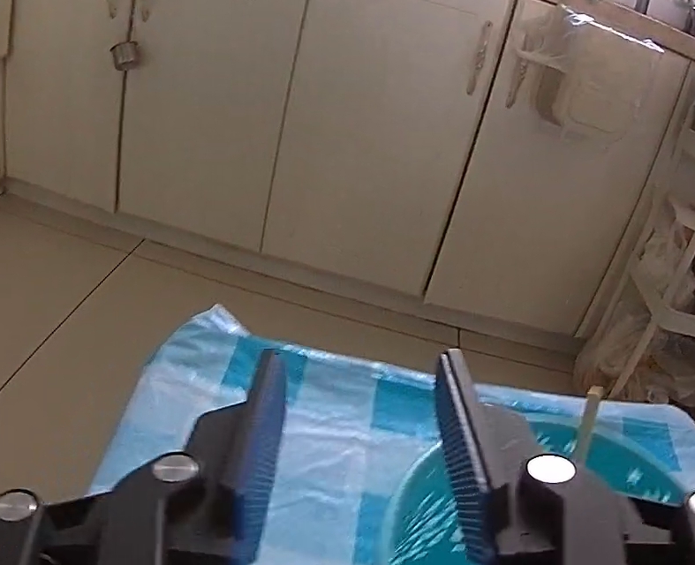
- Please report the distance between the lens and the surface at 291,293. I need it in m. A rough figure will do.
- Maybe 1.2 meters.
- Please report the distance between the lens and the surface at 186,227. I need it in m. A rough figure will do.
- Maybe 1.2 meters.
- Please report the distance between the lens and the surface at 636,414. I need it in m. A rough figure will do.
- Maybe 0.4 meters.
- Please report the distance between the lens and the surface at 33,188. I need it in m. A rough figure will do.
- Maybe 1.2 meters.
- Please report the distance between the lens and the surface at 466,425. I need it in m. A rough figure will do.
- Maybe 0.1 meters.
- Please report the distance between the lens and the surface at 328,281. I need it in m. A rough figure will do.
- Maybe 1.2 meters.
